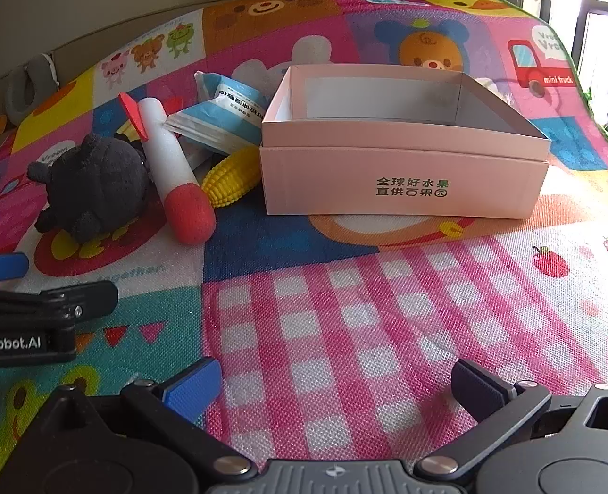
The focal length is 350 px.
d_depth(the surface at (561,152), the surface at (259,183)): 0.069 m
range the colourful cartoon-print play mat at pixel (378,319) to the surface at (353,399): 0.045 m
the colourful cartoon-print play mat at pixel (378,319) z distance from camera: 0.167 m
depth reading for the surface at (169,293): 0.190 m
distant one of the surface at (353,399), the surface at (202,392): the surface at (353,399)
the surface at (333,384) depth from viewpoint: 0.142 m
